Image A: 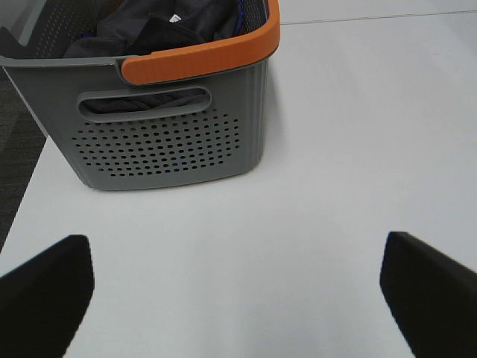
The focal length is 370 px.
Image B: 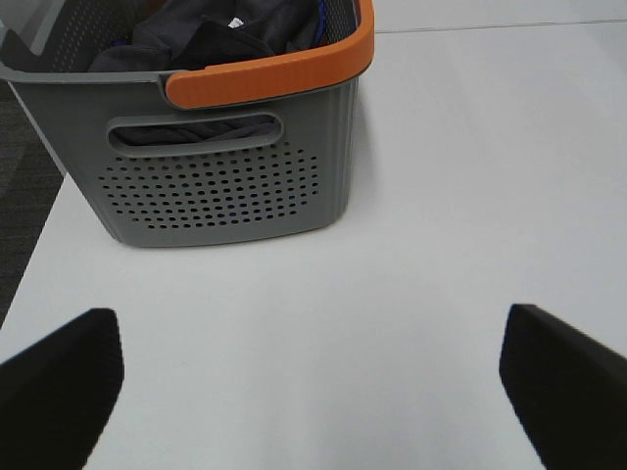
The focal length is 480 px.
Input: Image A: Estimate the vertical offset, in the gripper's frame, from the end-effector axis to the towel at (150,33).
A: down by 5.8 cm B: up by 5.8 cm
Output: B
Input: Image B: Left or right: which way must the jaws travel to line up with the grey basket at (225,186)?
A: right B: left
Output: B
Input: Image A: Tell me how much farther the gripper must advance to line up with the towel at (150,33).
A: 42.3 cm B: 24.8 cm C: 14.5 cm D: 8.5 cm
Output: A
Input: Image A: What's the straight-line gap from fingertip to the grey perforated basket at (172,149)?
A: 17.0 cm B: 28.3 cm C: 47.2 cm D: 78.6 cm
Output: B
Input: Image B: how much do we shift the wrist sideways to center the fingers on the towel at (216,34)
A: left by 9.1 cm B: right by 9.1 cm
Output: A
